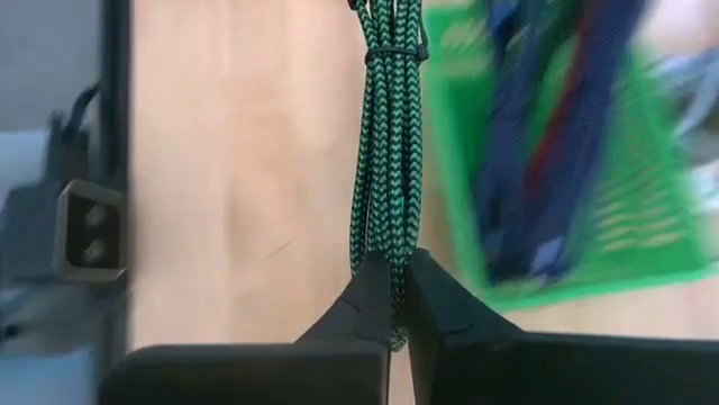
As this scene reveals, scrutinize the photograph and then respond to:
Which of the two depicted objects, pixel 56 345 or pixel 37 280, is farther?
pixel 56 345

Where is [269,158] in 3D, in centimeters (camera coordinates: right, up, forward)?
(-5.1, 2.8, 21.6)

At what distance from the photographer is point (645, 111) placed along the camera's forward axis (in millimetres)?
180

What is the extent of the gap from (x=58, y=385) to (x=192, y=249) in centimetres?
9.3

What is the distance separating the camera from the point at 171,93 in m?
0.223

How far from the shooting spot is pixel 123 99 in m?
0.220

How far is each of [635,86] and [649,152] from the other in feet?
0.114

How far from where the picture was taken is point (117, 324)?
19.3 cm

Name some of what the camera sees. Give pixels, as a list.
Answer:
- green braided cable [387, 146]

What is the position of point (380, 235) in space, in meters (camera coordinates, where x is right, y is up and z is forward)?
(0.007, -0.009, 0.101)

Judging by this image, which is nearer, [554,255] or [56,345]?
[554,255]

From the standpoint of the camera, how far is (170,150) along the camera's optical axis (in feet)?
0.706

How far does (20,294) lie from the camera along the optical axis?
190 millimetres

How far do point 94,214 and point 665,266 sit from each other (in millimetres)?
273

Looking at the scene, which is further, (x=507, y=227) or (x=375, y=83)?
(x=507, y=227)

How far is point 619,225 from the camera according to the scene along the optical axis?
0.629ft

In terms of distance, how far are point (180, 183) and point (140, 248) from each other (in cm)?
4.1

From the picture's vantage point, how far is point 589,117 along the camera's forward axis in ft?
0.517
